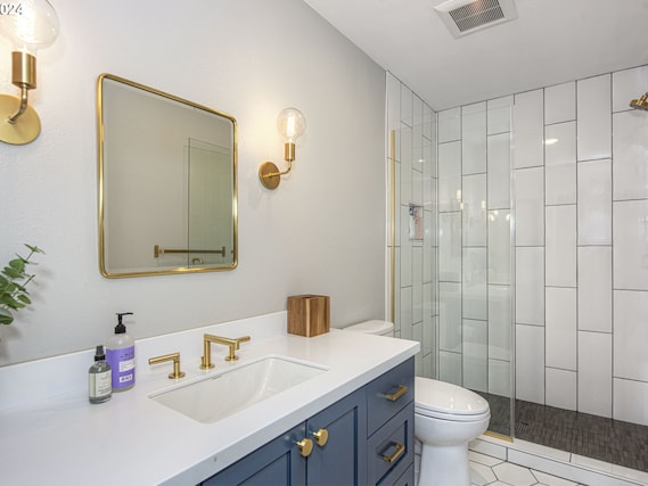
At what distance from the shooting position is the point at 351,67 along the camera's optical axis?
2.15 meters

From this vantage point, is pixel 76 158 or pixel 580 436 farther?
pixel 580 436

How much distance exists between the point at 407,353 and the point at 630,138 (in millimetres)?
2295

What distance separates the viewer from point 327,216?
196 cm

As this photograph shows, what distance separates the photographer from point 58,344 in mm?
1006

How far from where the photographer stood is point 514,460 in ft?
7.05

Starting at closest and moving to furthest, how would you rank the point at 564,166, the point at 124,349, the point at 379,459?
the point at 124,349, the point at 379,459, the point at 564,166

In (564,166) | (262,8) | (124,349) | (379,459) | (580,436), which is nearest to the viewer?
(124,349)

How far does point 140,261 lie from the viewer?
119 centimetres

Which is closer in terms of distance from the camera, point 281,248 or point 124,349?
point 124,349

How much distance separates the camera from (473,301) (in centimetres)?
243

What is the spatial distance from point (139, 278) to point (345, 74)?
5.10 feet

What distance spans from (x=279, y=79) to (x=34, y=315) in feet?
4.13

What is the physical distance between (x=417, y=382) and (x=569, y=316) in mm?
1422

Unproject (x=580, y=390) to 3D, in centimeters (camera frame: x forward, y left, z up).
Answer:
(261, -181, -104)

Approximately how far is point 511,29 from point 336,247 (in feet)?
4.99

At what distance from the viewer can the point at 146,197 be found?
3.95ft

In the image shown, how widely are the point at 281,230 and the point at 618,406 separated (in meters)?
2.58

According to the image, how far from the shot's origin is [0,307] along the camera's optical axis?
76cm

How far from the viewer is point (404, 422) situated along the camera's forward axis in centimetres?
147

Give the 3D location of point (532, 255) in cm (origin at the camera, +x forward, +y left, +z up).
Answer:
(282, -158, -10)

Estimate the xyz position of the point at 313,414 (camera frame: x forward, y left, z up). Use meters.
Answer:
(0.98, 0.03, -0.44)

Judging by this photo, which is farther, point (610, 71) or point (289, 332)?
point (610, 71)
